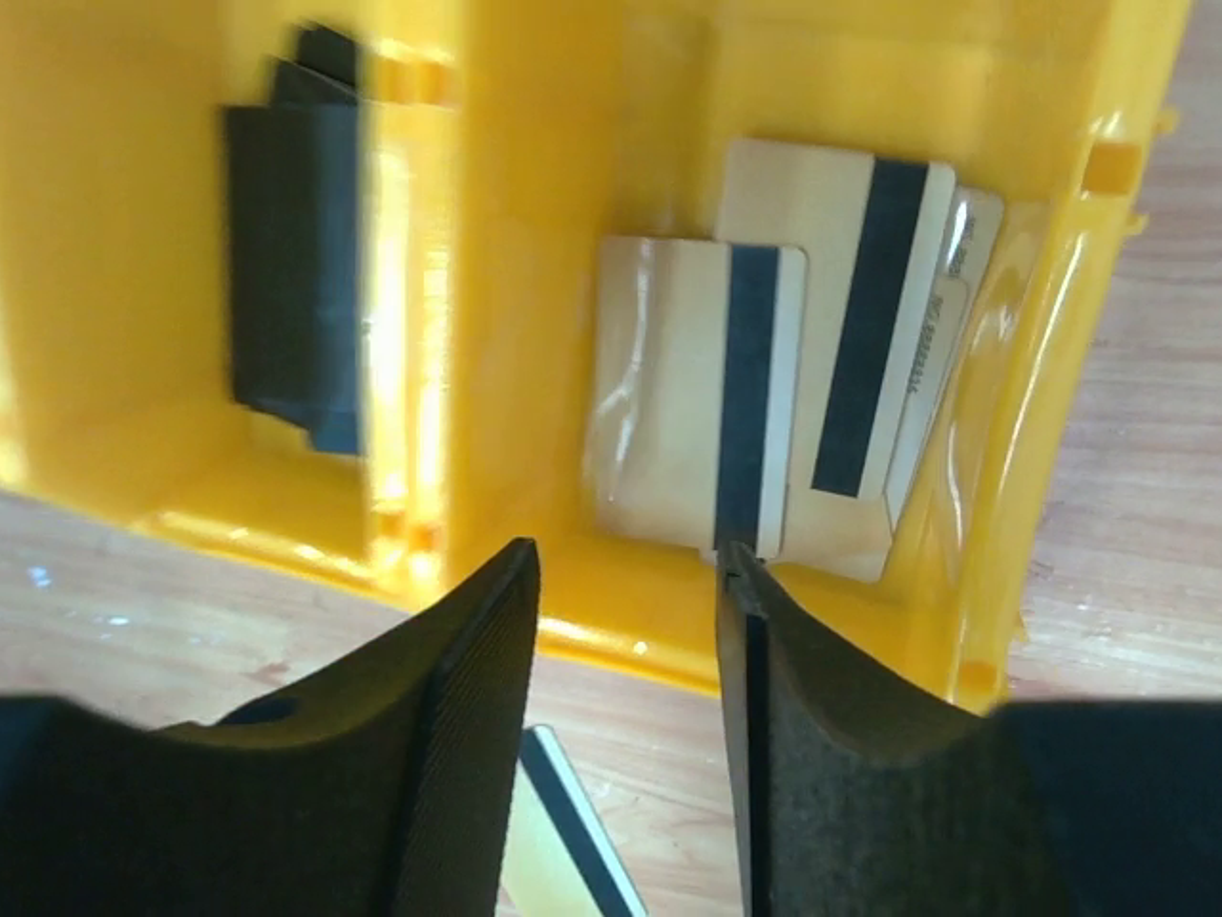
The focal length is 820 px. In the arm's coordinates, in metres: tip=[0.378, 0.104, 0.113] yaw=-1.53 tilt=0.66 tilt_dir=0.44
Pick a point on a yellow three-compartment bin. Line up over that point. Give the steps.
Yellow three-compartment bin: at (558, 109)
Where the gripper would land: (729, 449)
Error right in the image: about -0.032 m
Error up in the image: about 0.083 m
Image right, in the arm's axes = (cos(yaw), sin(yaw)) = (cos(-1.53), sin(-1.53)) = (0.041, -0.999)
Image up, in the arm's axes = (-sin(yaw), cos(yaw)) = (0.999, 0.041)
Move = error right * image right + error up * image up = -0.032 * (0.041, -0.999) + 0.083 * (0.999, 0.041) = (0.082, 0.035) m
Goal = tip + move = (0.378, 0.104) + (0.082, 0.035) = (0.460, 0.139) m
Length of the move = sqrt(0.082^2 + 0.035^2) = 0.089 m
Lined up to begin with (within 0.02 m)? 0.089 >= 0.02, so no
